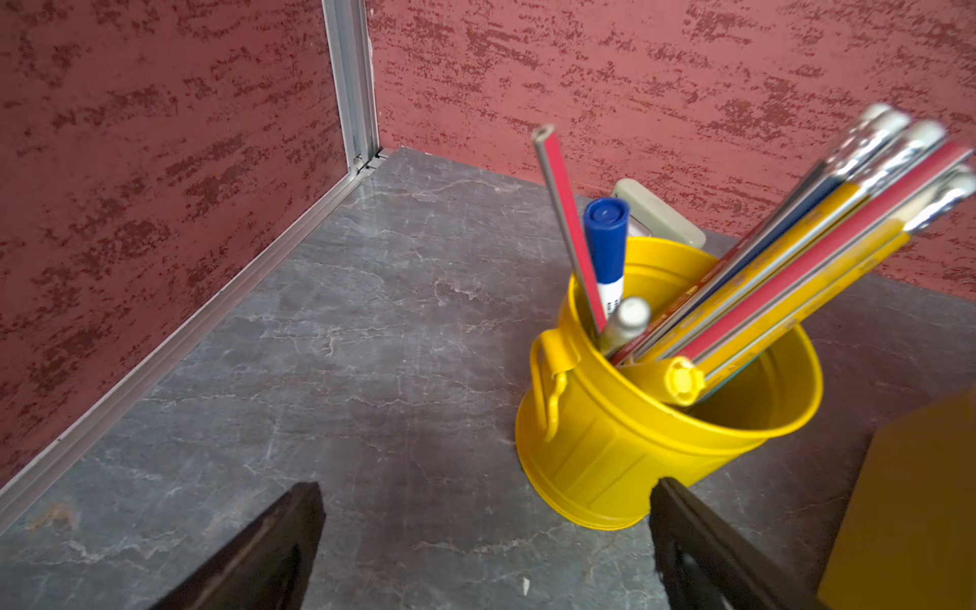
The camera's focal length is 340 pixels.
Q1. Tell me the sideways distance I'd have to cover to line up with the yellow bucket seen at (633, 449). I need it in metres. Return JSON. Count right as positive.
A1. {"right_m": 0.05}

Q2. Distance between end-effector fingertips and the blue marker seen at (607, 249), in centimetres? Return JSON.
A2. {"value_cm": 9}

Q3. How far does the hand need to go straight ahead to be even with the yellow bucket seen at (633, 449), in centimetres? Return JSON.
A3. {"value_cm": 3}

